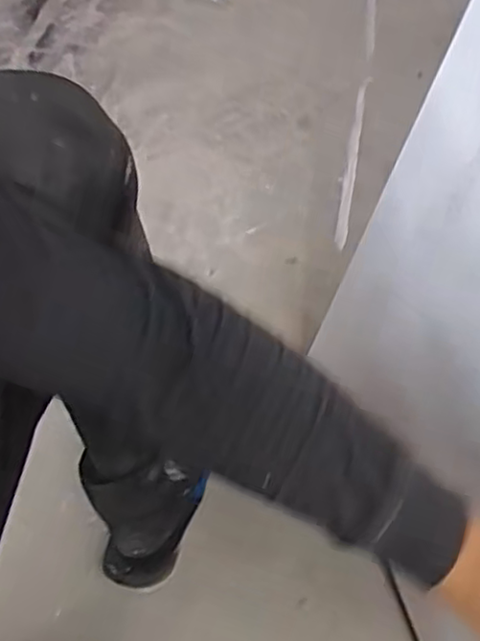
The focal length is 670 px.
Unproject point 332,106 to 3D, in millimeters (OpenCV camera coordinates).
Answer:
(175, -383, 1228)

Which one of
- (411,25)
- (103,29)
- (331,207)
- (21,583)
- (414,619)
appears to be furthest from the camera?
(103,29)

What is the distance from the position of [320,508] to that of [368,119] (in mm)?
941

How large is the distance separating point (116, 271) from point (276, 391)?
112 mm

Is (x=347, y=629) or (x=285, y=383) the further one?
(x=347, y=629)

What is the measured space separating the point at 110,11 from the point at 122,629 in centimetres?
126.9

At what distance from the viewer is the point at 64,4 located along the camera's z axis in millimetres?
1575

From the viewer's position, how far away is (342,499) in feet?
1.270

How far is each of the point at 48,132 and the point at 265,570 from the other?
48.3 cm

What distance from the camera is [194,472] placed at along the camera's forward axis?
704 mm

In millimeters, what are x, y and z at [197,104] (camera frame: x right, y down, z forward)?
(-68, -394, 1289)

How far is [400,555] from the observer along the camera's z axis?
389 mm

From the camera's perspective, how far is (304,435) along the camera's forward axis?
0.394 metres

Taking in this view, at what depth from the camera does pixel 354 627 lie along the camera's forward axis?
2.184ft

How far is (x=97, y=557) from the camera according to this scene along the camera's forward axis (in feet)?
2.542

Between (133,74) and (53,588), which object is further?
(133,74)

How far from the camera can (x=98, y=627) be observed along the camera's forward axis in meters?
0.722

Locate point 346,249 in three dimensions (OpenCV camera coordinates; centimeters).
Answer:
(16.4, -10.4, 100.2)

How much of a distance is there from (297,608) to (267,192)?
65.6 centimetres

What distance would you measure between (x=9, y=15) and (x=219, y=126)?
65.8 cm

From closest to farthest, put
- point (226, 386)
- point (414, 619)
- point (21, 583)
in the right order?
point (226, 386)
point (414, 619)
point (21, 583)

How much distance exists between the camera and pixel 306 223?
1.037 m

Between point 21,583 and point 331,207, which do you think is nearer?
point 21,583
